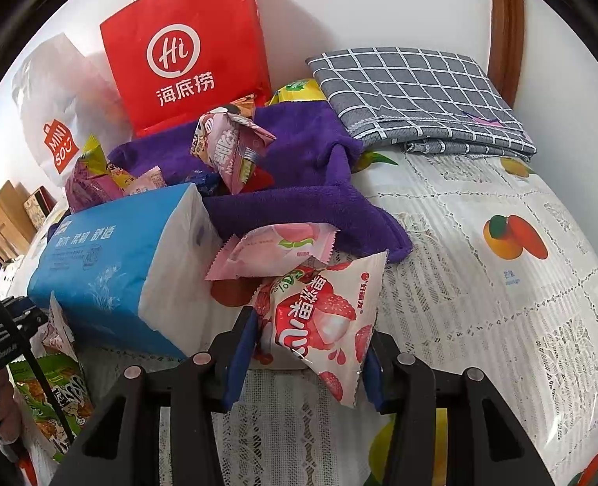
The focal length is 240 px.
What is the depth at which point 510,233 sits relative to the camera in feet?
0.473

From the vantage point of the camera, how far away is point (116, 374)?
0.346 ft

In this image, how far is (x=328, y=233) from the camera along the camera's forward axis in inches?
5.07

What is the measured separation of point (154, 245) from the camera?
0.096 meters

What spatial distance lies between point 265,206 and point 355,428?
0.424 ft

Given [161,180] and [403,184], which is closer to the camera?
[403,184]

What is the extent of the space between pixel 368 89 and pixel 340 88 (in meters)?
0.043

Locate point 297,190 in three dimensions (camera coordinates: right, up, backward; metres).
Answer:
(-0.001, 0.031, -0.140)

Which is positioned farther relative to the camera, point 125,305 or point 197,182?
point 197,182

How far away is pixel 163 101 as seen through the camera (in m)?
0.272

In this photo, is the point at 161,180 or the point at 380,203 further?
the point at 161,180

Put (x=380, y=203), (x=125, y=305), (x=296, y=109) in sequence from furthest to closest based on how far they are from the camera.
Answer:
(x=296, y=109), (x=380, y=203), (x=125, y=305)

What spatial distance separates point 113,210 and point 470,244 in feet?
0.797

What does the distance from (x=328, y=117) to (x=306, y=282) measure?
8.12 inches

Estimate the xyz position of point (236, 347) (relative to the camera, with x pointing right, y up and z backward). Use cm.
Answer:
(-2.4, -3.9, -8.3)

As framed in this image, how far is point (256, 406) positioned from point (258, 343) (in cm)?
3.4

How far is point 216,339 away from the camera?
0.088m

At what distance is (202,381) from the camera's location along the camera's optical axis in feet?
0.212

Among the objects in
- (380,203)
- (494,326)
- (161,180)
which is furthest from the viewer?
(161,180)

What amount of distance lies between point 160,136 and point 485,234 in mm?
420

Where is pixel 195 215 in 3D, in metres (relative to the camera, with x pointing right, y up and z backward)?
(-0.061, 0.016, -0.132)

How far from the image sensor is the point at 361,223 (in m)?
0.138

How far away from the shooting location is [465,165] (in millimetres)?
216
